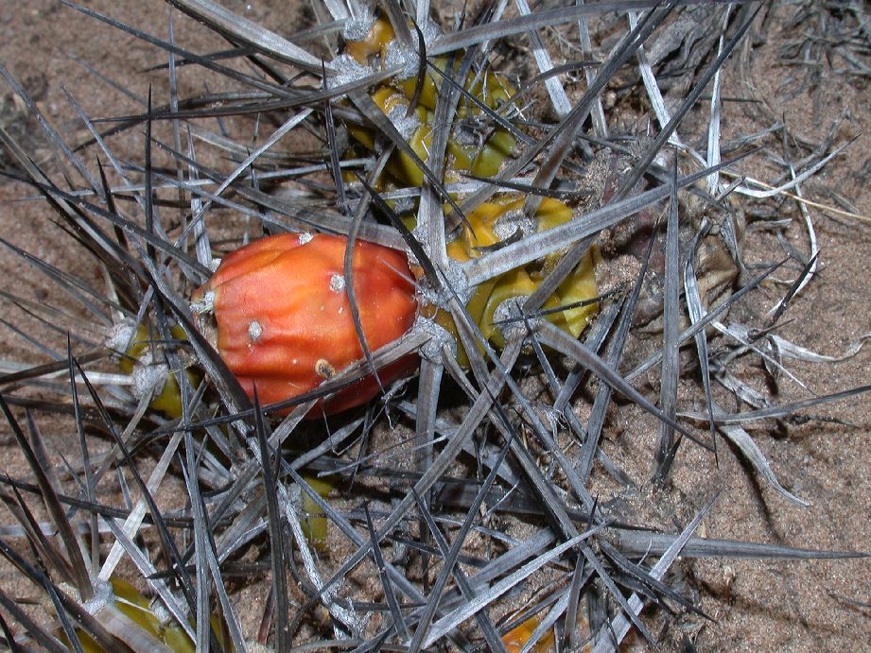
I'm curious how wide the orange cactus fruit at [305, 315] is. Report lengths in m.
0.023 m
Distance of the orange cactus fruit at [305, 315] from the lens (m)?
0.154 m
